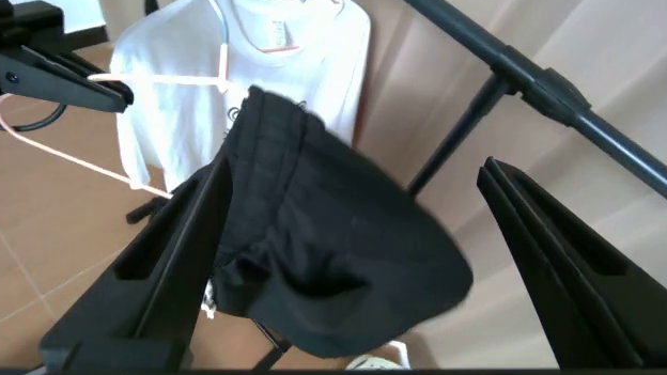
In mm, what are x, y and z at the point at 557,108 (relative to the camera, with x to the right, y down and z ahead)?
(189, -67, 291)

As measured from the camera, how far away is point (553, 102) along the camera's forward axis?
11.42 inches

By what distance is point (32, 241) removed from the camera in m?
1.167

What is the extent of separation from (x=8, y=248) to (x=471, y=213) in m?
1.462

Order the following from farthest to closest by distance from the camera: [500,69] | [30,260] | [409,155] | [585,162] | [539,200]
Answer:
1. [30,260]
2. [409,155]
3. [585,162]
4. [500,69]
5. [539,200]

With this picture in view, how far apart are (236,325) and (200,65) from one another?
2.922ft

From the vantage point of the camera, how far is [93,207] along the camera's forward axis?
4.235ft

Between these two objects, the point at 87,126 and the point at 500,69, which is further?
the point at 87,126

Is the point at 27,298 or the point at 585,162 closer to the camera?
the point at 585,162

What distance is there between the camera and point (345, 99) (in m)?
0.745

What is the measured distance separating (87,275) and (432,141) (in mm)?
1195

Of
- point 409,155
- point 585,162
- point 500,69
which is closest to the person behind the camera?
point 500,69

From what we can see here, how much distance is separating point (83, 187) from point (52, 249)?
0.263 metres

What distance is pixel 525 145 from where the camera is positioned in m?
0.618

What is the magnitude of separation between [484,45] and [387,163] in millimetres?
578

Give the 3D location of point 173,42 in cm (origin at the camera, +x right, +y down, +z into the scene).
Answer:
(-26.4, -24.1, 56.3)

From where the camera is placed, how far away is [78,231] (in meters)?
1.230

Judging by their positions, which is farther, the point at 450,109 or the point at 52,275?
the point at 52,275

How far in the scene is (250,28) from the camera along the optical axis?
23.27 inches

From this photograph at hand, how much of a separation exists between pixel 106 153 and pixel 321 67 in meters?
1.199

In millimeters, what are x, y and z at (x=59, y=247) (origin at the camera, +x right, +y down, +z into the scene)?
(-958, 209, 1182)

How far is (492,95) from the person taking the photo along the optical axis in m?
0.334

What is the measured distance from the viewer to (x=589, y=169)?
22.60 inches
